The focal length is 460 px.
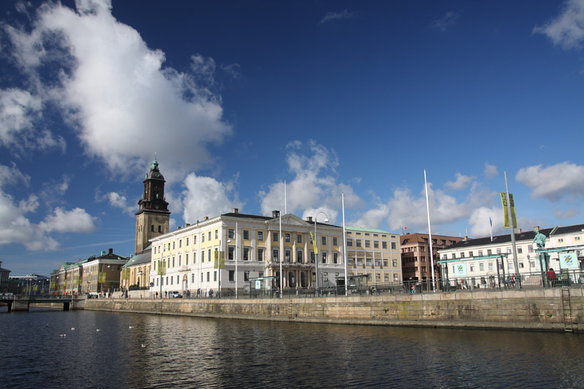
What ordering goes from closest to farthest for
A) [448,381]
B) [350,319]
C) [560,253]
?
[448,381] < [560,253] < [350,319]

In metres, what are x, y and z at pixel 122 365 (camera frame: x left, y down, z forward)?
(9.38, 9.48, 25.27)

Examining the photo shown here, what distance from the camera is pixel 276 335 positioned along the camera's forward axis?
119ft

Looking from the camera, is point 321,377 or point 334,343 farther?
point 334,343

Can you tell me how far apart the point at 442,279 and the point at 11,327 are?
49285mm

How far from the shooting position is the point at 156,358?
27.0 meters

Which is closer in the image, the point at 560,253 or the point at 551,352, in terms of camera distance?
the point at 551,352

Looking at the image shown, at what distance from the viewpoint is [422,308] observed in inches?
1513

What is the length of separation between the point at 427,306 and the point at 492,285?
541 cm

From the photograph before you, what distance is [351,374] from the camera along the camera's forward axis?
20.8 m

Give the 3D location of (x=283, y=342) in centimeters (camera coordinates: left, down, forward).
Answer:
(61, 1036, 3183)

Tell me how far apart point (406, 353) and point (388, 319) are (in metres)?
15.5

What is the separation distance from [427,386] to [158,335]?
28.3 m

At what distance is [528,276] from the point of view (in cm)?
3506

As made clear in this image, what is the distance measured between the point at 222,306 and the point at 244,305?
17.5 ft

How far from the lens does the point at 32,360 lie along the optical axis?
2805 centimetres

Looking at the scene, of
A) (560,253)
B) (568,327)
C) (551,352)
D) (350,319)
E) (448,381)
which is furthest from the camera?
(350,319)

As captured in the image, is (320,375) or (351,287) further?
(351,287)

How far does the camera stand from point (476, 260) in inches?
1692

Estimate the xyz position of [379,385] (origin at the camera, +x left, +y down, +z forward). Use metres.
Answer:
(-3.60, 7.83, 18.66)

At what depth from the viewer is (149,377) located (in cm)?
2177

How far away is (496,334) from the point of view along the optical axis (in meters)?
31.1

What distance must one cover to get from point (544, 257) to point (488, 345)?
16.2m
